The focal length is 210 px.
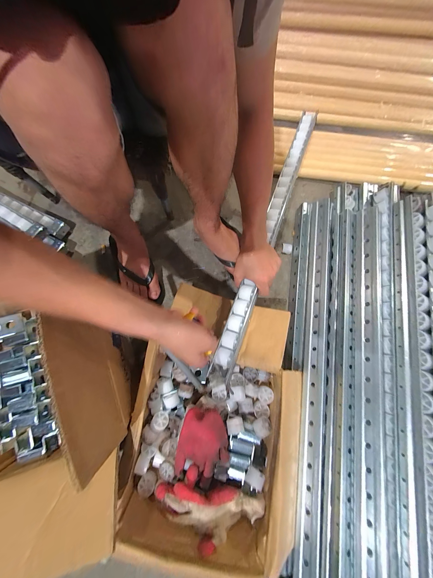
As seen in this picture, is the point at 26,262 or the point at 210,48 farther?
the point at 26,262

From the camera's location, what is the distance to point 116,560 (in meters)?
0.44

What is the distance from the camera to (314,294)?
0.48 meters

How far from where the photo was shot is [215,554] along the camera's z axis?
0.36 meters

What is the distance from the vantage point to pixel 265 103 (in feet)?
1.07

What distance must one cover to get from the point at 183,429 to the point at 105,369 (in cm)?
19.1

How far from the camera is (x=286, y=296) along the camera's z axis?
0.56m

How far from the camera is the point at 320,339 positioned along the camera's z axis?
0.45 metres

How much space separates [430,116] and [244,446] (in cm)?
106.8

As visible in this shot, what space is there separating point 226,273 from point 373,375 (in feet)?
1.26

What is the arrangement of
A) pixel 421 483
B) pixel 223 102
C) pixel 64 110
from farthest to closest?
pixel 421 483 > pixel 223 102 > pixel 64 110

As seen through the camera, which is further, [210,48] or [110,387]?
[110,387]

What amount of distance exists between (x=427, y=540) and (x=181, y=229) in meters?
0.76

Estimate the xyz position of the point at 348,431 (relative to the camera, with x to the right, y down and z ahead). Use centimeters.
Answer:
(24.5, 26.5, 39.0)

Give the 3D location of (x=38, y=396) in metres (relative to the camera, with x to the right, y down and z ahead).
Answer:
(-0.350, 0.211, 0.413)

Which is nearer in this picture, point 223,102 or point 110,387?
point 223,102

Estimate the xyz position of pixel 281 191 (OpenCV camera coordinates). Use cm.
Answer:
(16.7, -25.0, 53.6)

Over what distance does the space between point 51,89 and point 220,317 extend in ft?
1.33

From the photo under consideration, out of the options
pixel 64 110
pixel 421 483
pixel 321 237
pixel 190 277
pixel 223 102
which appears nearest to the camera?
pixel 64 110

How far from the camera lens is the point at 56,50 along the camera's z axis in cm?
15.8

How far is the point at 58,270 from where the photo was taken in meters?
0.23

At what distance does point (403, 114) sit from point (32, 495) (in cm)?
130.6

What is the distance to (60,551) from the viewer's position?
0.30 meters
